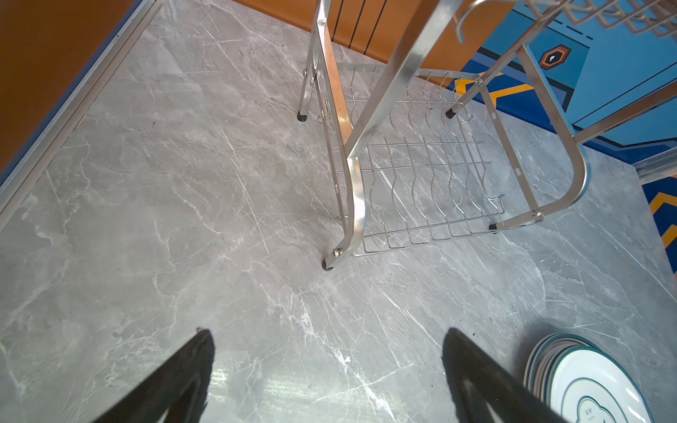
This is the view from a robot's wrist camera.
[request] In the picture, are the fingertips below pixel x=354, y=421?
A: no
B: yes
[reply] A: no
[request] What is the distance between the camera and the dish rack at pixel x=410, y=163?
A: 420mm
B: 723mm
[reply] A: 420mm
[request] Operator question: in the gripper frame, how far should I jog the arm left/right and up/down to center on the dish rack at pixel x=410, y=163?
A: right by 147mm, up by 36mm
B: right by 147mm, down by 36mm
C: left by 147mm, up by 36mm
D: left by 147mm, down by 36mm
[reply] B: right by 147mm, down by 36mm
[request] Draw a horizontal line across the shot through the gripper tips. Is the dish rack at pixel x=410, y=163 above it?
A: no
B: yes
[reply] B: yes
